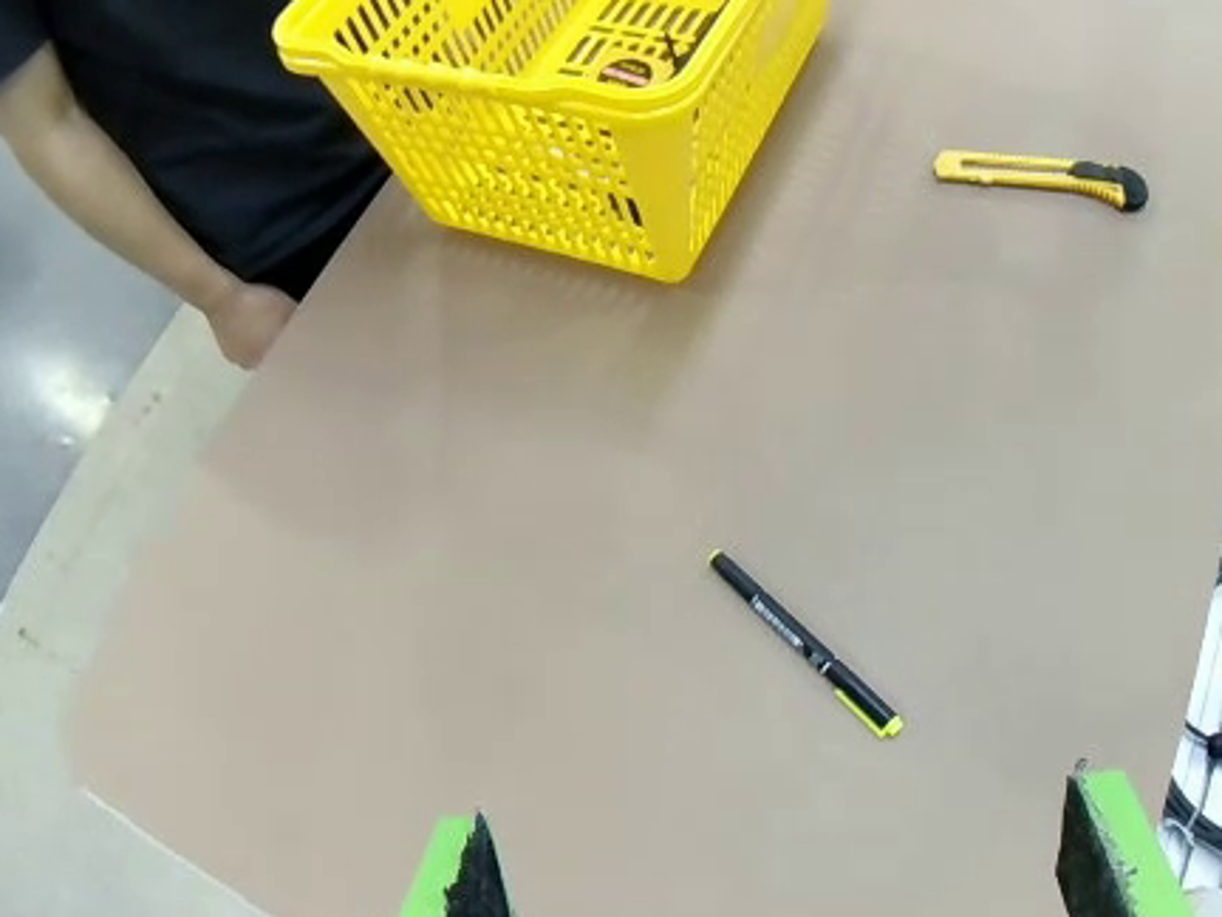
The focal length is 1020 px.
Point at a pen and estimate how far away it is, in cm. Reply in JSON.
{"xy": [804, 641], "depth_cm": 51.4}
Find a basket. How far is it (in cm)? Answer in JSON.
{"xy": [584, 26], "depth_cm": 73.7}
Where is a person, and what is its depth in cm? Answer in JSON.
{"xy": [100, 12], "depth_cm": 58.5}
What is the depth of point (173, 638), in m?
0.548
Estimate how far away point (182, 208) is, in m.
0.771
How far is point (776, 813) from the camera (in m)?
0.483
